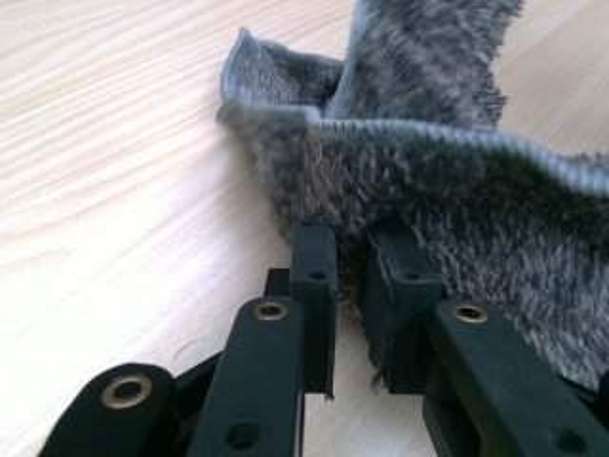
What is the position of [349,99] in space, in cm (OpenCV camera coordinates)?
(1.6, -4.5, 14.3)

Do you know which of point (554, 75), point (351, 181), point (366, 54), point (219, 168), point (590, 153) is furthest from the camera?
point (554, 75)

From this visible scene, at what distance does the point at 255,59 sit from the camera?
0.673 feet

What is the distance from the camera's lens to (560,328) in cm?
11.6

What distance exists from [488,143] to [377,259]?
3.5 cm

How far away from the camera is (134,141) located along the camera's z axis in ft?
0.64

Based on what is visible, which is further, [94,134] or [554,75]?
[554,75]

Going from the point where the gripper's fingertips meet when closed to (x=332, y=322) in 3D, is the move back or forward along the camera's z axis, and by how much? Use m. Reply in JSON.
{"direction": "back", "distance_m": 0.031}

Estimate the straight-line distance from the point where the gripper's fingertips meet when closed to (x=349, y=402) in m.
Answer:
0.06

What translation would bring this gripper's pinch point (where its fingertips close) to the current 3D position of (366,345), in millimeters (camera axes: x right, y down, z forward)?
(11, 35, 35)

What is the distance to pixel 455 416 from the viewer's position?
6.9 centimetres

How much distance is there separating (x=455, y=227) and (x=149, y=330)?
0.349 feet

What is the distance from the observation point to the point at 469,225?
10.7 centimetres

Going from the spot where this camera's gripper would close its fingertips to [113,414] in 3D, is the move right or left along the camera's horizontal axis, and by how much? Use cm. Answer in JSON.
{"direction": "left", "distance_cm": 3.7}

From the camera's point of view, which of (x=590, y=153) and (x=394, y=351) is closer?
(x=394, y=351)

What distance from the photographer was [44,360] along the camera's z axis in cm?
13.4

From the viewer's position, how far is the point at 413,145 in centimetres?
9.4

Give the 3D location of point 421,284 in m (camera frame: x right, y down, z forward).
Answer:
(0.022, 0.011, 0.078)

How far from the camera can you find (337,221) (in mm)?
110

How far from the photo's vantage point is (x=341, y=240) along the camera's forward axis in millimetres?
112

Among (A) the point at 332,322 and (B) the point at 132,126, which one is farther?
(B) the point at 132,126

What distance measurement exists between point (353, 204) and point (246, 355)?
5.5 centimetres

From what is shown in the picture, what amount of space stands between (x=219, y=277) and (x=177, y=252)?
2.0cm

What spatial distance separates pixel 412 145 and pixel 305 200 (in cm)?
4.3

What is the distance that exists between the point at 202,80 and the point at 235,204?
8.7cm

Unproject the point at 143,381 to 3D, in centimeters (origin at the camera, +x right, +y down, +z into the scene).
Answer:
(-2.4, 2.3, 6.1)

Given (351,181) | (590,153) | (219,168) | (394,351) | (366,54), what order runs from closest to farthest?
(394,351) < (351,181) < (366,54) < (219,168) < (590,153)
